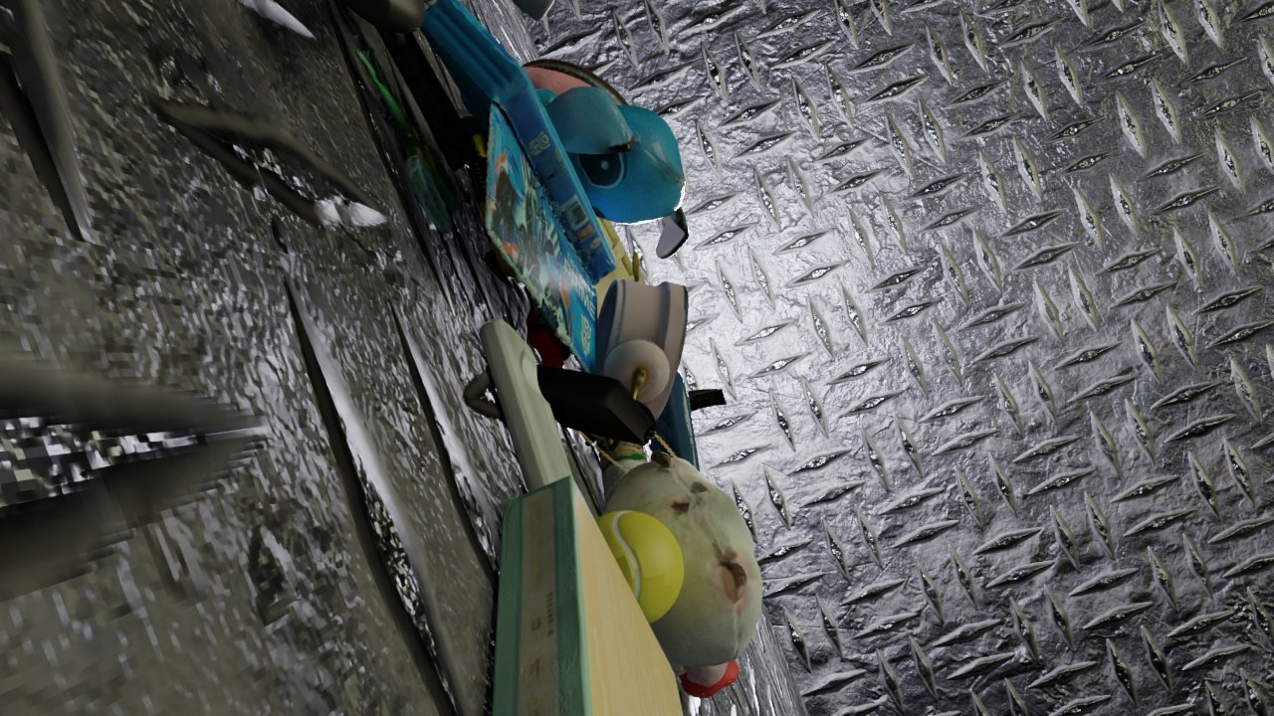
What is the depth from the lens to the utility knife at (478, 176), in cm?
72.6
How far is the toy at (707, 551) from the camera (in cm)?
61.4
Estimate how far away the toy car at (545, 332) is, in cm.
71.5
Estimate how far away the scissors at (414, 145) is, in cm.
54.3
